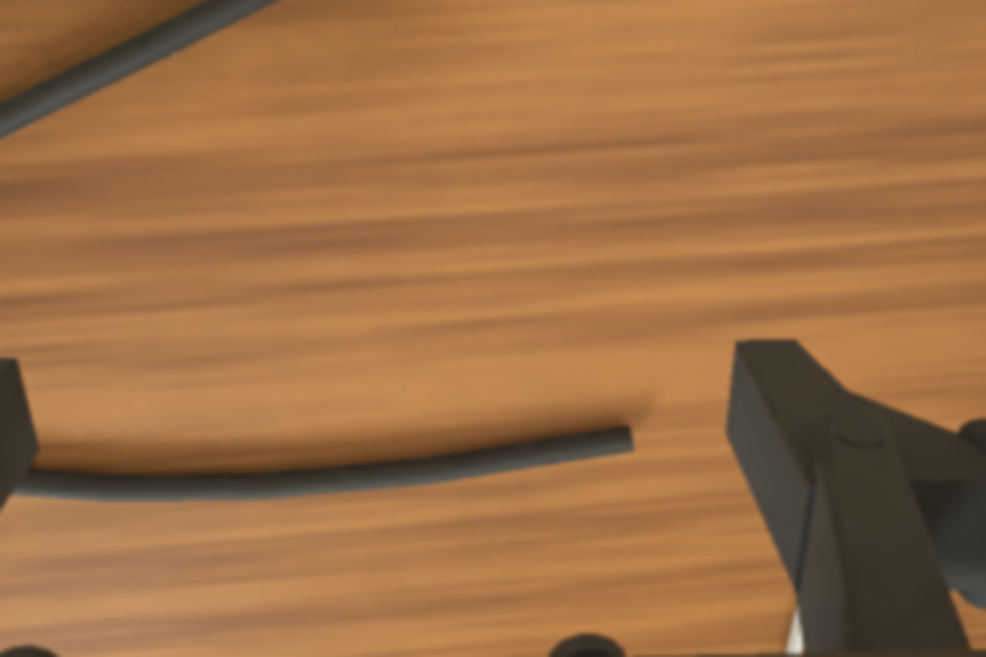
**How much space is there between your fingertips and point (484, 644) (meters)?**
0.163 m

**How far is point (396, 164) from the end effector fingertips (meters)?**
0.085 m

